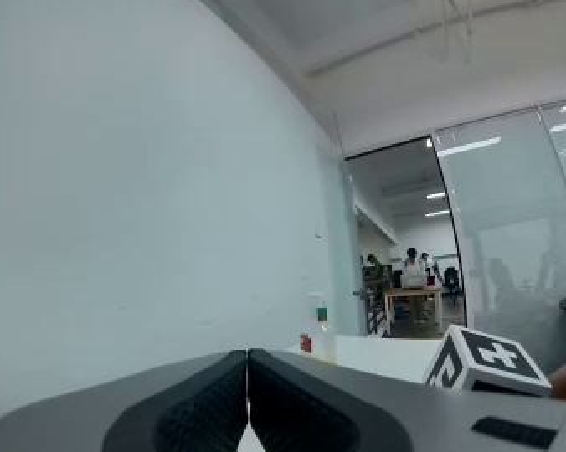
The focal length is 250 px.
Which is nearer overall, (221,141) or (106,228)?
(106,228)

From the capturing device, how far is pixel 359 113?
2422mm

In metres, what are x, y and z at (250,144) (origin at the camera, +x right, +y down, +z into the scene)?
(-0.141, -0.365, 1.095)

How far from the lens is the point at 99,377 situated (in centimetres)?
42.0

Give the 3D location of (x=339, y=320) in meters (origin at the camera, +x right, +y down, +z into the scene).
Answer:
(0.414, 0.680, 1.762)

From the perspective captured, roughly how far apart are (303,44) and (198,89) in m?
2.022

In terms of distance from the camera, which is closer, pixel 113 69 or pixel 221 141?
pixel 113 69

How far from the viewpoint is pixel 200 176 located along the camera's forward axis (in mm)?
800

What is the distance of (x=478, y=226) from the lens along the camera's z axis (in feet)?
6.196

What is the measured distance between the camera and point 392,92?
7.525ft

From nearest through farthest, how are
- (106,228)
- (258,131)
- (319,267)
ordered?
(106,228)
(258,131)
(319,267)

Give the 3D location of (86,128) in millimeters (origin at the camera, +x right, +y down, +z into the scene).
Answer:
(-457, -238, 471)

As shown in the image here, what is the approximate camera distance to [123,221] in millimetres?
544

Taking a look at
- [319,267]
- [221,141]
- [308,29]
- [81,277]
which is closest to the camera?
[81,277]

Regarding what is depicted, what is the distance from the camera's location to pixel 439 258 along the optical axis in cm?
375.5

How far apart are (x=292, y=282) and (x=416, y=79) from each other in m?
2.350

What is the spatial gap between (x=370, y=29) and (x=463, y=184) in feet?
5.598

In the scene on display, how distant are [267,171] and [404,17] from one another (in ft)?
7.643

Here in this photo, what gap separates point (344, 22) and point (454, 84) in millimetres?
1201

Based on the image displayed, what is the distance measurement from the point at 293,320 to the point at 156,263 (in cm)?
80.4

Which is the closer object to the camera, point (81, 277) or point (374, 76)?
point (81, 277)

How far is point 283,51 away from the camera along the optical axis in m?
2.119

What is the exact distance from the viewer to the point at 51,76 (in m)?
0.386
